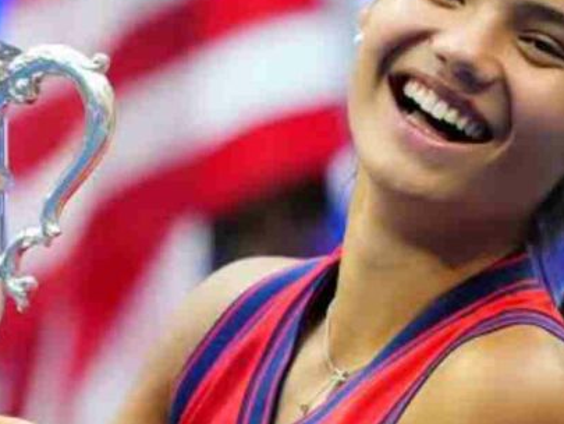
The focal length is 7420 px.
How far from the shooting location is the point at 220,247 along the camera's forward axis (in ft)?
35.2

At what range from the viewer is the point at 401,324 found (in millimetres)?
6422

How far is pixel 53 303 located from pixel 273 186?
39 centimetres

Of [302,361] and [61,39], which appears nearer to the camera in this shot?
[302,361]

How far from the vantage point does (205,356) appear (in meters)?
6.62

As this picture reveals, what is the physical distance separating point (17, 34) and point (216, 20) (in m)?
0.32

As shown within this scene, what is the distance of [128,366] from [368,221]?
4.29m

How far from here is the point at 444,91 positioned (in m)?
6.19

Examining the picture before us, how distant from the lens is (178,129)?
11.0 m

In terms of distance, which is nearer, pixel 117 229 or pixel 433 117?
pixel 433 117

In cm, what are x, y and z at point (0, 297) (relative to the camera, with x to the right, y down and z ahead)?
(-24, 7, 638)

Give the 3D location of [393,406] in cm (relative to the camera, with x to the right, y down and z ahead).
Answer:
(9, 16, 618)

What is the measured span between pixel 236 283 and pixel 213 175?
4.04m

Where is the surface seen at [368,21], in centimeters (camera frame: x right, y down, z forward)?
(7, -16, 642)

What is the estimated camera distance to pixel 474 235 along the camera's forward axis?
251 inches

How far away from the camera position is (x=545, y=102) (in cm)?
621

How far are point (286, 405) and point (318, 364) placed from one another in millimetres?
67

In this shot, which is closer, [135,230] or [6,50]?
[6,50]

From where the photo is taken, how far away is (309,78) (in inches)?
432

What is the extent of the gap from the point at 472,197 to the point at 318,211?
180 inches

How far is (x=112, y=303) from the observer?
1087 cm
